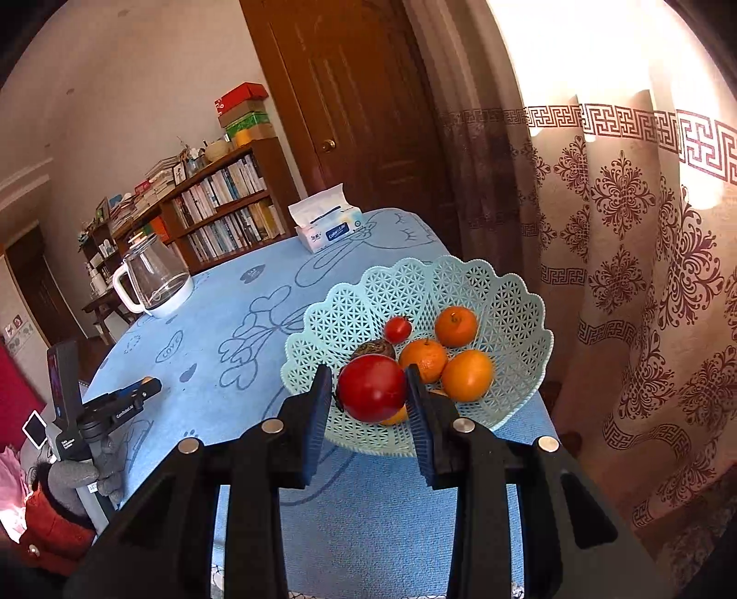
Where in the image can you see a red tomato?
[372,388]

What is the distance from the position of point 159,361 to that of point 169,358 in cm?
2.9

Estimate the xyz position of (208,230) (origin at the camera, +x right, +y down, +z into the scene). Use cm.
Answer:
(-94.1, -43.1, 148.0)

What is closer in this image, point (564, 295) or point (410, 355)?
point (410, 355)

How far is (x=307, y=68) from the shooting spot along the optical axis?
104.0 centimetres

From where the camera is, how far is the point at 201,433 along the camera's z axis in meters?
0.24

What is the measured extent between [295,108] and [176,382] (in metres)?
1.40

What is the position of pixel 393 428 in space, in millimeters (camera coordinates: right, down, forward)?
(20, 93, 193)

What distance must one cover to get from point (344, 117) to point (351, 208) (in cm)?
96.4

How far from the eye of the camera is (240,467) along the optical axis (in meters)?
0.06

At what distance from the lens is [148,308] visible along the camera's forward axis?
1.809 ft

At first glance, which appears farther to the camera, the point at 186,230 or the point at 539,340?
the point at 186,230

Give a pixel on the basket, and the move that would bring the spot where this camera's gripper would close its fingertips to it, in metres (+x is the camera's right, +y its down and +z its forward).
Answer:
(521,295), offset (0.132, -0.042, 0.088)

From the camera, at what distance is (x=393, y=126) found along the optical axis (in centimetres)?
117.9

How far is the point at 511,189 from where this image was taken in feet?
2.73

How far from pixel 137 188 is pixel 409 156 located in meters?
1.73

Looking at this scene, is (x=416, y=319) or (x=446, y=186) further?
(x=446, y=186)

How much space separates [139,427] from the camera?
0.882ft

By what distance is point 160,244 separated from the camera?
1.789 ft
